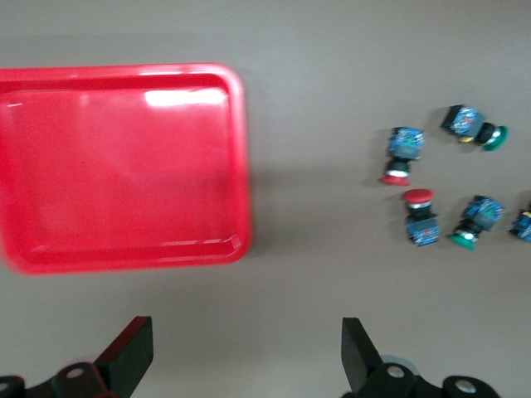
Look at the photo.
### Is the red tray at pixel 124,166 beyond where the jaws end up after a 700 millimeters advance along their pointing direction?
No

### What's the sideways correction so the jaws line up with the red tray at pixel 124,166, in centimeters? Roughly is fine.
Left by 19 centimeters

